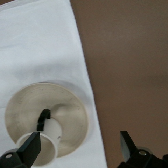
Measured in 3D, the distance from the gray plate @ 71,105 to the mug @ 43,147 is 0.151 metres.
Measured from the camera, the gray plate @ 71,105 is 0.382 metres away.
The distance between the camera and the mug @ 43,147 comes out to 0.396 metres.
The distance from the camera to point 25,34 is 0.346 metres.
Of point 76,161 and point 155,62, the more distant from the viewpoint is point 76,161.
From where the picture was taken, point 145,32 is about 0.334 metres away.
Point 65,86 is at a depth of 0.374 metres.
